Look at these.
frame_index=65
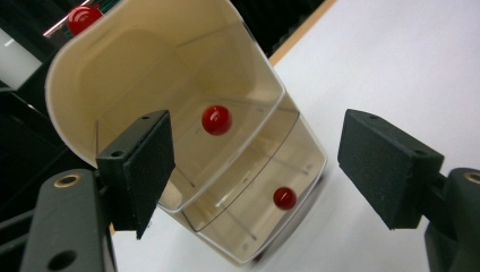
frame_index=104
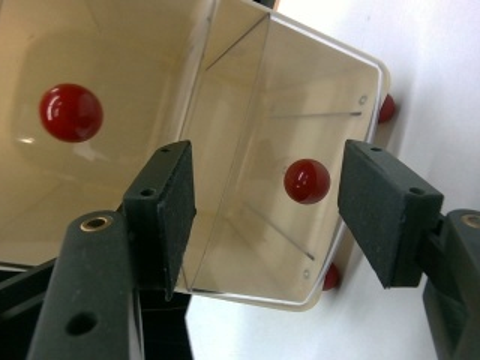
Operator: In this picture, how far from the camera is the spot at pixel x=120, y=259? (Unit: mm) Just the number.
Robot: 63
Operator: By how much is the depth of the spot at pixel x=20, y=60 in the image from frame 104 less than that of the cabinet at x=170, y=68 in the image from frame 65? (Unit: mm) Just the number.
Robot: 61
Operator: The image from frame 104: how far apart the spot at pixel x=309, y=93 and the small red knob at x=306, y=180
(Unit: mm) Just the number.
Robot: 117
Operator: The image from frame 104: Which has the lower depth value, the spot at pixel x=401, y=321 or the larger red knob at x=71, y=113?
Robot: larger red knob at x=71, y=113
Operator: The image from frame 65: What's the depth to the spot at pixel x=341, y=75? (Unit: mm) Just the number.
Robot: 345
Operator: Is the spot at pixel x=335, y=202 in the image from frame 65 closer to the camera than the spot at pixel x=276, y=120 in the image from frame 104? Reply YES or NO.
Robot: YES
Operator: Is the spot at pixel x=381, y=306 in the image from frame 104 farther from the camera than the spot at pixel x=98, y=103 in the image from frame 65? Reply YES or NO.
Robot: NO
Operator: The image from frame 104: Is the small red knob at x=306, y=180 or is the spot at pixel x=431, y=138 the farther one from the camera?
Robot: spot at pixel x=431, y=138
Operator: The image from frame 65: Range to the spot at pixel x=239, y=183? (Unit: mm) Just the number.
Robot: 284
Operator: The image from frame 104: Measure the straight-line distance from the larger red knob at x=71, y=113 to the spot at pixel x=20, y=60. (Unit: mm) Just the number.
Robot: 187
